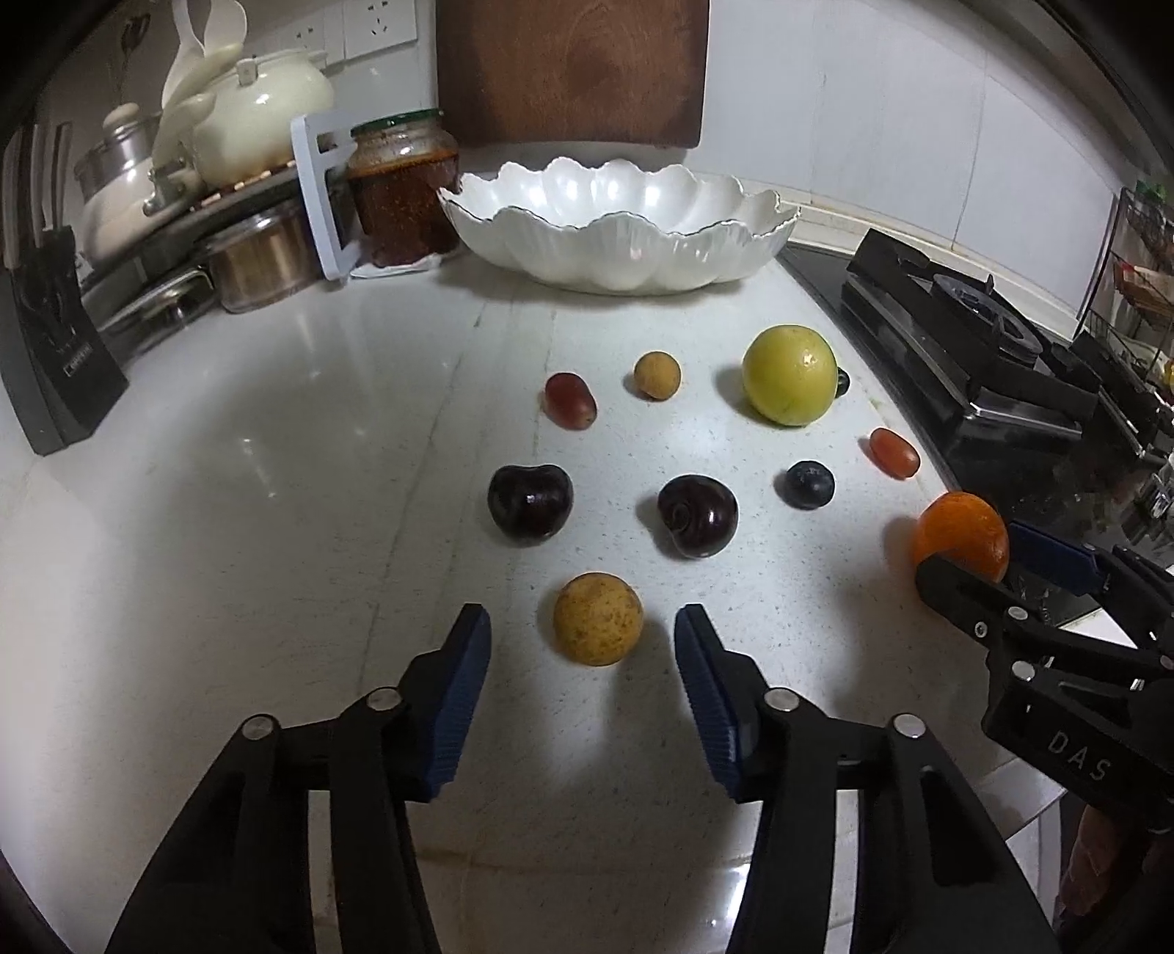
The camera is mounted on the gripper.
Between the round tan-brown fruit @ column 596, row 607 and the white scalloped bowl, the more distant from the lens is the white scalloped bowl.
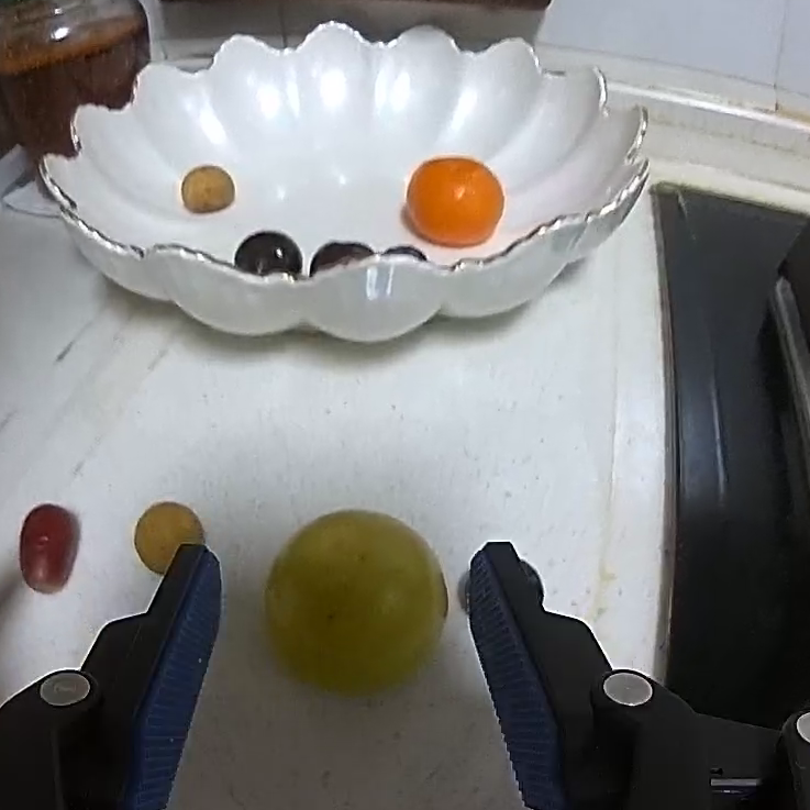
Between the green fruit @ column 355, row 590 and the white scalloped bowl, the more distant from the lens is the white scalloped bowl.
